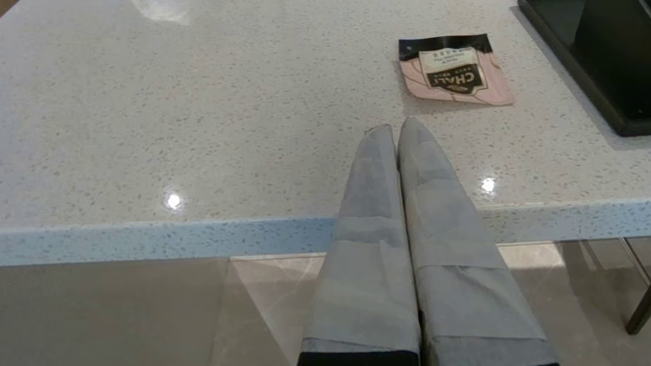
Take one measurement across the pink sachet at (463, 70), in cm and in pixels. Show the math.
Real span: about 8.7 cm
Opposite edges: (404, 74), (501, 69)
Apparent span = sqrt((501 - 404)^2 + (74 - 69)^2) = 97 px
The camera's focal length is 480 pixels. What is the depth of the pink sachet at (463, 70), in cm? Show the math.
Depth = focal length * real span / apparent span = 480 * 8.7 / 97 = 43.1 cm
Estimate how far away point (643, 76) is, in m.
0.358
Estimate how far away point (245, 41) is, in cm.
48.7
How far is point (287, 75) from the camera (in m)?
0.443
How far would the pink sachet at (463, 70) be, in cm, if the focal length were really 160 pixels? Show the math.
Depth = focal length * real span / apparent span = 160 * 8.7 / 97 = 14.4 cm
